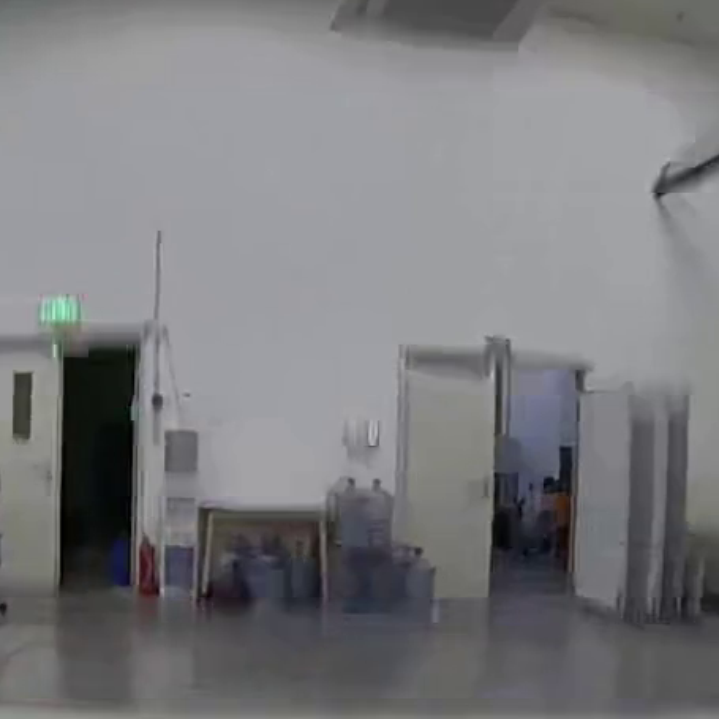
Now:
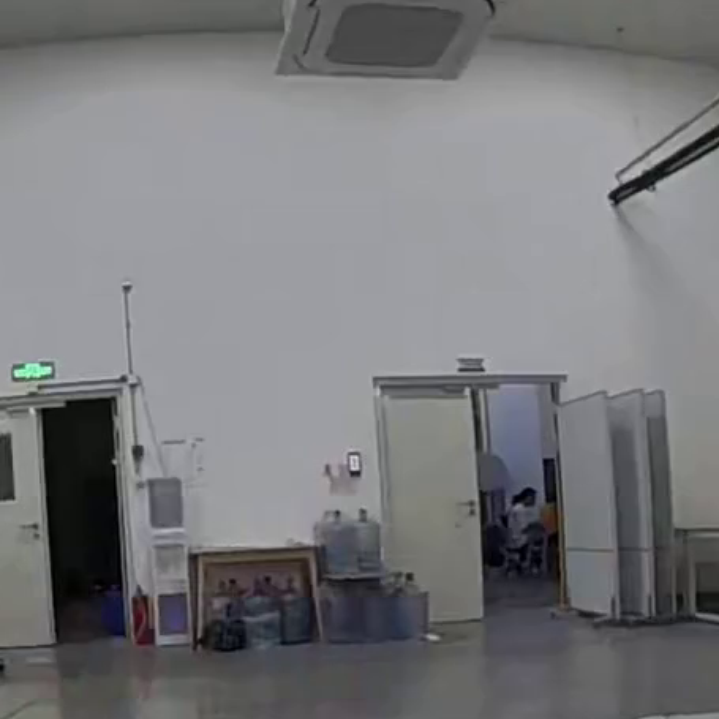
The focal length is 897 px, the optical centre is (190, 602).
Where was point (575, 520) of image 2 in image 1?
[589, 510]
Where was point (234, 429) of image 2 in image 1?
[256, 388]
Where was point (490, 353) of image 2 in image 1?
[518, 333]
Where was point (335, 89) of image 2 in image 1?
[388, 50]
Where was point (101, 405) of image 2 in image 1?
[125, 352]
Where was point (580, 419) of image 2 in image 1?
[603, 410]
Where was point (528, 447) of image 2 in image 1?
[547, 433]
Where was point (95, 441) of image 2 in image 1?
[115, 388]
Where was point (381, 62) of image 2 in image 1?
[437, 27]
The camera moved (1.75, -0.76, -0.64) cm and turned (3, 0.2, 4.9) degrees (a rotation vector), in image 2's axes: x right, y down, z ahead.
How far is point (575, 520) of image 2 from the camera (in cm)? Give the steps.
Match in image 1: (589, 510)
Lens distortion: too large to triangulate
Estimated depth ≈ 714.9 cm
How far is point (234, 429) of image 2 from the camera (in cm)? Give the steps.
Match in image 1: (256, 388)
Lens distortion: small
With the camera's turn undone = (256, 388) rotated by (-3, -0.2, -4.9) degrees = (236, 432)
Shift in y = 432 − 429 = 3 px, too small to triangulate
Estimated depth ≈ 734.9 cm
